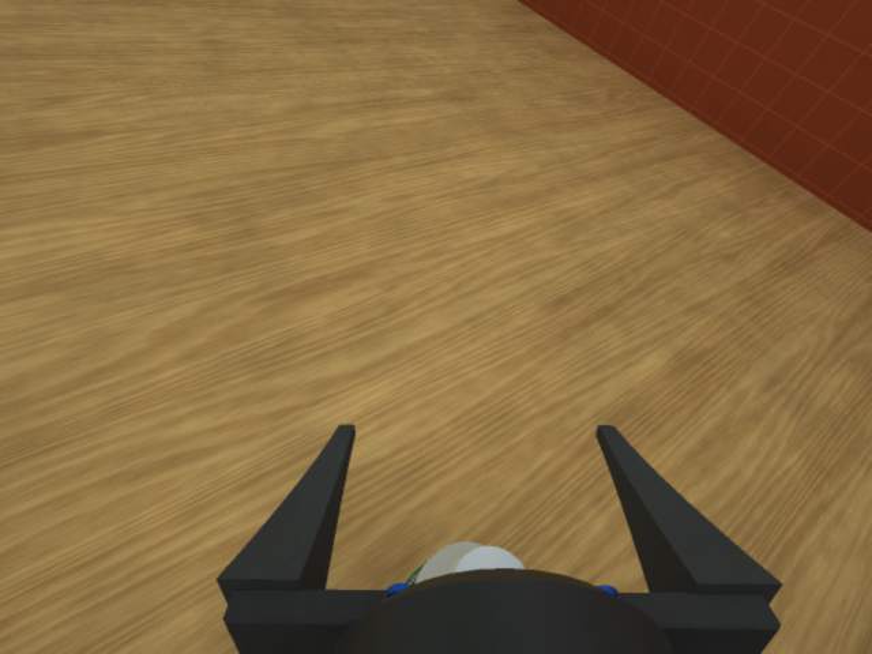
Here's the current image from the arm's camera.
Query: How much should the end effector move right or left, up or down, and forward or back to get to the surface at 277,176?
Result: 0.163 m to the left, 0.017 m up and 0.312 m forward
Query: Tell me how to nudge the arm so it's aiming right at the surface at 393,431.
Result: 0.041 m to the left and 0.100 m down
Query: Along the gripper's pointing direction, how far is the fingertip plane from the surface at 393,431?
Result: Approximately 0.104 m
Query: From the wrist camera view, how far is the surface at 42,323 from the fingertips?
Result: Approximately 0.288 m
